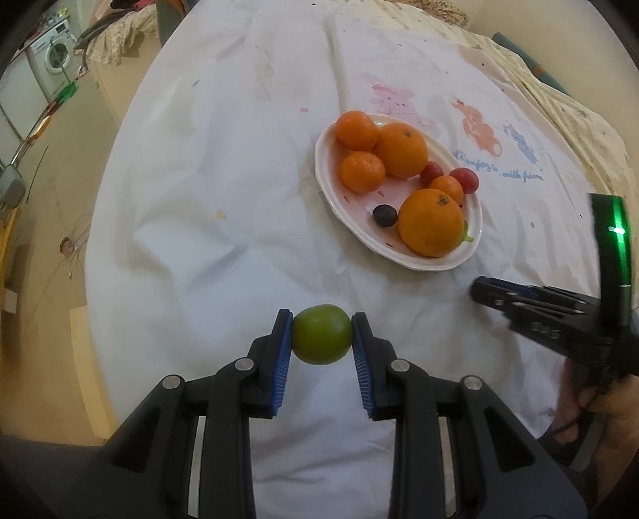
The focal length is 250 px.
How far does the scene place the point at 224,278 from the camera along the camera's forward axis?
162mm

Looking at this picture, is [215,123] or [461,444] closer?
[461,444]

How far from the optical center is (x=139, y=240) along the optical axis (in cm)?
15.3

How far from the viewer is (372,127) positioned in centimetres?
21.3

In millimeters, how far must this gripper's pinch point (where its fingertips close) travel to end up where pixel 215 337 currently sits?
69

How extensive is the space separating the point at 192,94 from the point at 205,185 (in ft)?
0.43

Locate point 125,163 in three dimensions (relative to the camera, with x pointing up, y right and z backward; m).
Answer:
(0.098, -0.208, -0.185)

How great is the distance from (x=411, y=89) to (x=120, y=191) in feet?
1.49

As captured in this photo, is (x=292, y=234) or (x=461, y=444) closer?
(x=461, y=444)

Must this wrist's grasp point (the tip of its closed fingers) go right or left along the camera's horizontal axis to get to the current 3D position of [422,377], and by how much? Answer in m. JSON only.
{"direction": "right", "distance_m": 0.035}

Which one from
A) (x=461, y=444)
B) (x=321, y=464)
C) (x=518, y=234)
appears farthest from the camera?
(x=518, y=234)

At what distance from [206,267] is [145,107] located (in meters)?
0.23

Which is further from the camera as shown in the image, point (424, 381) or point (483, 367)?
point (483, 367)

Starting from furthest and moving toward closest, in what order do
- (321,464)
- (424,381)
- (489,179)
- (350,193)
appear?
1. (489,179)
2. (350,193)
3. (321,464)
4. (424,381)

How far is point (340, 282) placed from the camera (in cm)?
19.0

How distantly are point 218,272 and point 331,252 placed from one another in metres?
0.09

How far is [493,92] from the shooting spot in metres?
0.44

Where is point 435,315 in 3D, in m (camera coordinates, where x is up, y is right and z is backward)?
(-0.053, 0.103, -0.200)

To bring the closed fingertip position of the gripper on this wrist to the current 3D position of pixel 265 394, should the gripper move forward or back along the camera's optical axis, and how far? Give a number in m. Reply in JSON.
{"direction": "back", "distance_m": 0.061}

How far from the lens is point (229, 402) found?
0.06 m

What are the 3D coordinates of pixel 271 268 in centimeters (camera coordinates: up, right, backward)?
(-0.9, -3.7, -18.1)

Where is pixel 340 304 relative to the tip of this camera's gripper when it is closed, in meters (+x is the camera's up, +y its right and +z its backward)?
(-0.002, 0.015, -0.054)

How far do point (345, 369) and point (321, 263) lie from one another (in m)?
0.08

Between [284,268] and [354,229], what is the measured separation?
6.1 cm

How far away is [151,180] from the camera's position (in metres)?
0.17

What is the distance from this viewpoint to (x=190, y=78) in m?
0.21

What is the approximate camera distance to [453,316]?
202 mm
